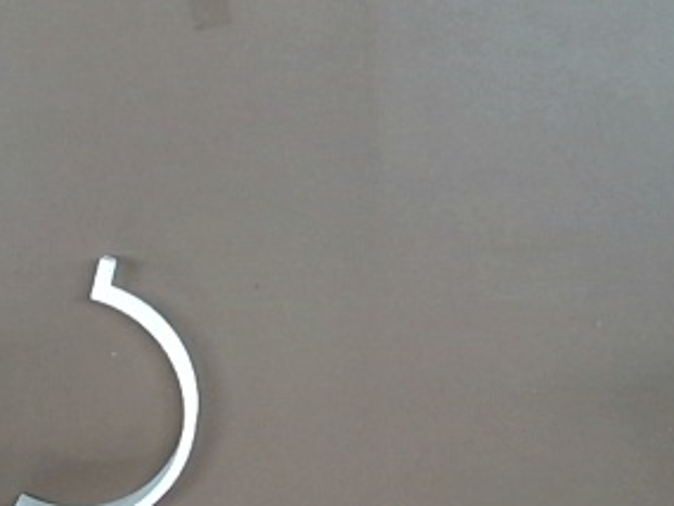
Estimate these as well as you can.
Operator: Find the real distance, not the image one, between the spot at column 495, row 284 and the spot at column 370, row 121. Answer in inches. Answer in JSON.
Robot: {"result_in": 5.1}
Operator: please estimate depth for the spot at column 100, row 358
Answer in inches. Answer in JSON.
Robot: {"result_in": 22.2}
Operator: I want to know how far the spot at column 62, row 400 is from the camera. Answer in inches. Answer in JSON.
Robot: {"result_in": 22.3}
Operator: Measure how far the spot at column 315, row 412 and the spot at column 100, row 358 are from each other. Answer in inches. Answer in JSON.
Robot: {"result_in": 5.6}
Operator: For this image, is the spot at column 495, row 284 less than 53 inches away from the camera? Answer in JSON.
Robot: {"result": true}
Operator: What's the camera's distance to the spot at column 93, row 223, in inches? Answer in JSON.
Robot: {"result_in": 21.9}
